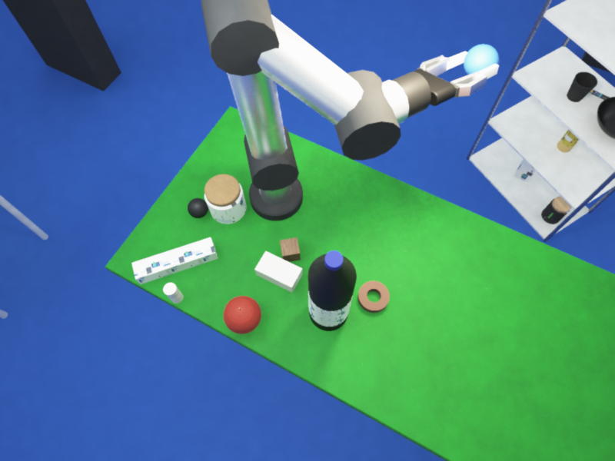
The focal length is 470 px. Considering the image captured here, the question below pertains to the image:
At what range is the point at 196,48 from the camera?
2.70m

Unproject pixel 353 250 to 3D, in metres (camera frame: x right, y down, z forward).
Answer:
(0.109, 0.047, 1.127)

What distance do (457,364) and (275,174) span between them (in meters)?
0.56

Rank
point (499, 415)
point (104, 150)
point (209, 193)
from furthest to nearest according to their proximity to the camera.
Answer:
1. point (104, 150)
2. point (209, 193)
3. point (499, 415)

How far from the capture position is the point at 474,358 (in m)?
1.01

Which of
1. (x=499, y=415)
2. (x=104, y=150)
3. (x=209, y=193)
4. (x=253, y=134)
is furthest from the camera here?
(x=104, y=150)

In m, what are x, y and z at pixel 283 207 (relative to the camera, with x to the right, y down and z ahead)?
(-0.058, -0.055, 1.139)

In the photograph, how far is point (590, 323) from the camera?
104.3cm

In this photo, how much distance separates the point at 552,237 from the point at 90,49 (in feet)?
7.89

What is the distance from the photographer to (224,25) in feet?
2.12

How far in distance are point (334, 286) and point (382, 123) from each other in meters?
0.28

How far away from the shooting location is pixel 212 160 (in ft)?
4.08

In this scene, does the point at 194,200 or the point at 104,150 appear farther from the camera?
the point at 104,150

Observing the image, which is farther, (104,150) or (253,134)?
(104,150)

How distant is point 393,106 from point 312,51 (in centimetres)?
16.2

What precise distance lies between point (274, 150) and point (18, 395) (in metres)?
1.65

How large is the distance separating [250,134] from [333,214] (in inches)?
13.68

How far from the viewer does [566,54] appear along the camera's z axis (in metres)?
1.88

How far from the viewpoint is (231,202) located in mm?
1081

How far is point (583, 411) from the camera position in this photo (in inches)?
37.97

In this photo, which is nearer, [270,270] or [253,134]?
[253,134]

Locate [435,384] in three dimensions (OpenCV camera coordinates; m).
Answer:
(0.268, 0.323, 0.991)

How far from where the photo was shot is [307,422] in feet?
6.00
